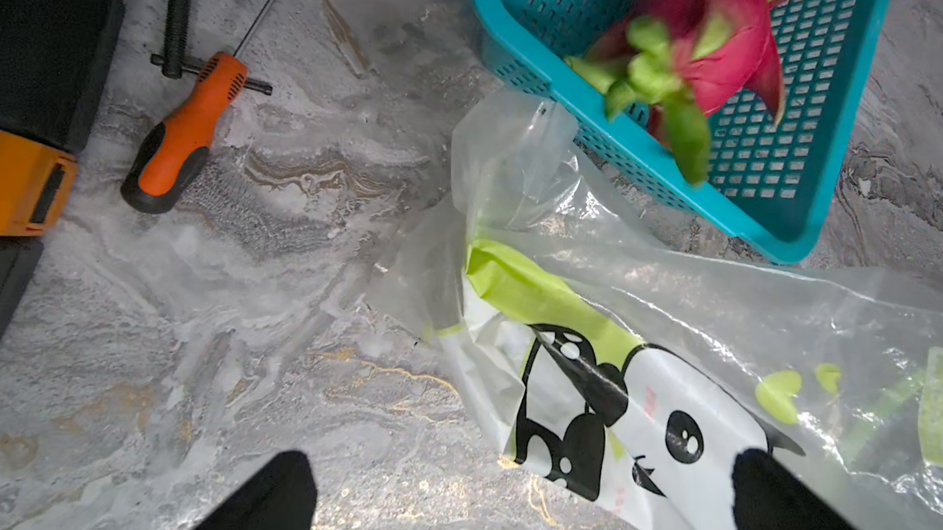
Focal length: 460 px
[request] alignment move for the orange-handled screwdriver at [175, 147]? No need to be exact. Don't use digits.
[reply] Left seventeen centimetres, up two centimetres.
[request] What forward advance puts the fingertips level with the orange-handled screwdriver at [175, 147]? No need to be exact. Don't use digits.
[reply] Fifteen centimetres.
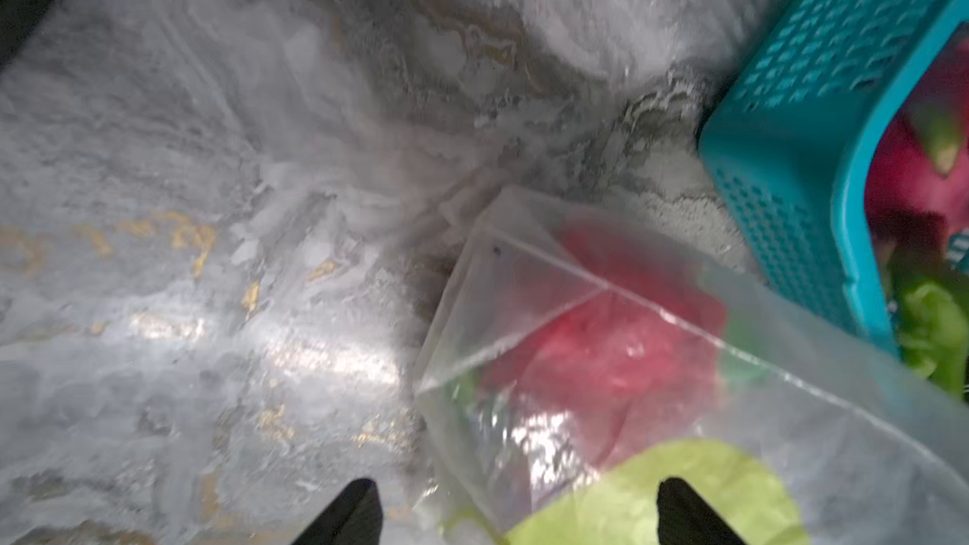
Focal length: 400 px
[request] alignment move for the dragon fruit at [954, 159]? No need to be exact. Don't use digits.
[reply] Right twenty-four centimetres, up four centimetres.
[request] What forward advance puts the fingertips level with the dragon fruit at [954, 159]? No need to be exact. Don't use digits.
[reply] Sixteen centimetres.
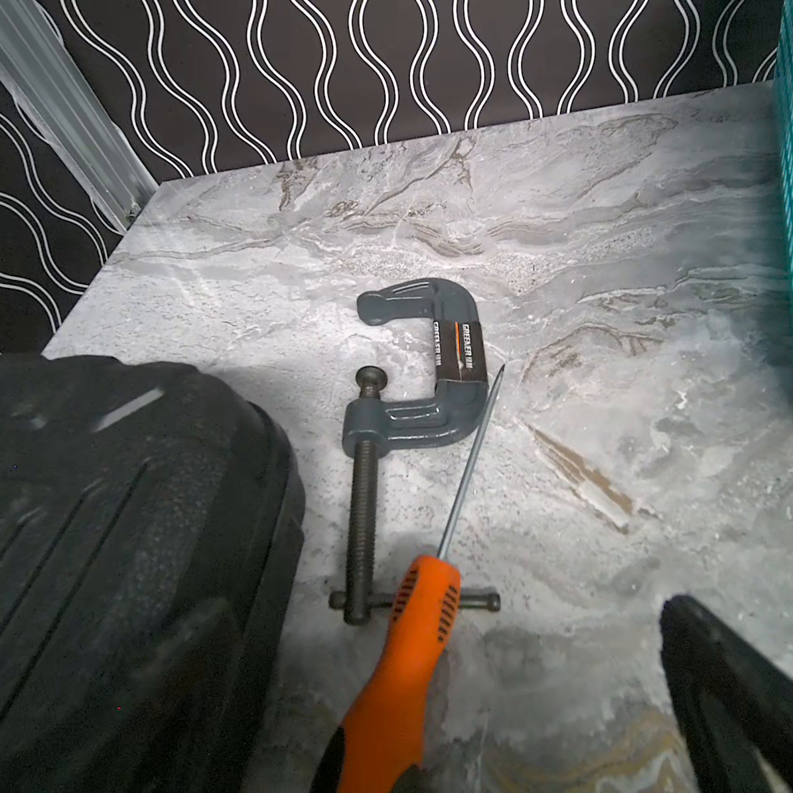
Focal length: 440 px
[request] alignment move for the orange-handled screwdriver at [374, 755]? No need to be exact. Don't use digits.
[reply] Left two centimetres, down four centimetres.
